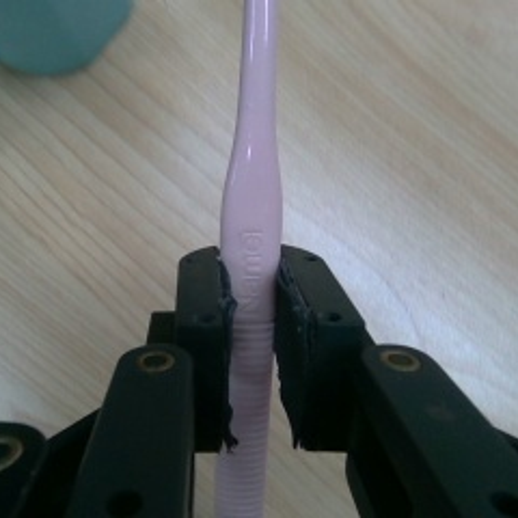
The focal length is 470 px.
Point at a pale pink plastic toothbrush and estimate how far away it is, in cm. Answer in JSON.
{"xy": [253, 199], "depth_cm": 9.4}
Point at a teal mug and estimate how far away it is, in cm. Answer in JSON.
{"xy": [44, 37], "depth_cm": 17.2}
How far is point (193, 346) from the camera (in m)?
0.08
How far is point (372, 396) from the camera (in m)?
0.07
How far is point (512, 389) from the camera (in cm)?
17.2
